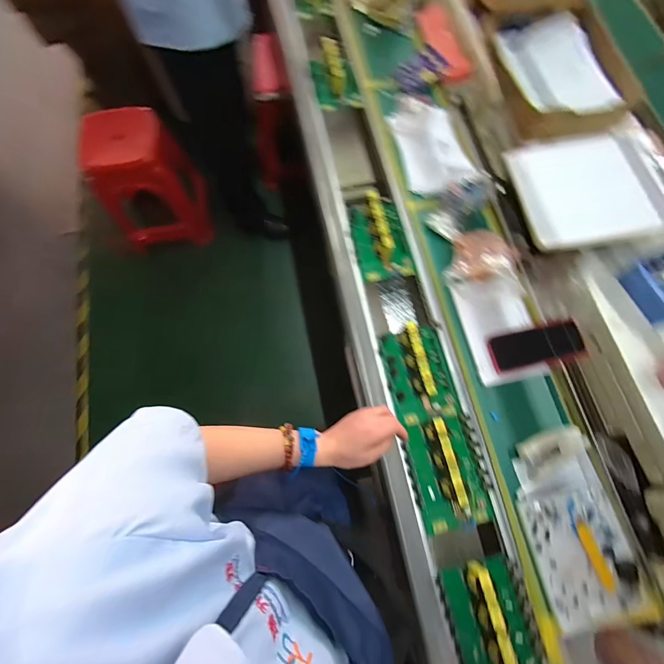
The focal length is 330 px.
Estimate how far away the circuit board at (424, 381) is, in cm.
62.5
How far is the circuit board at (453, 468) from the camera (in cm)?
57.7
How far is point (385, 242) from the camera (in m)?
0.678
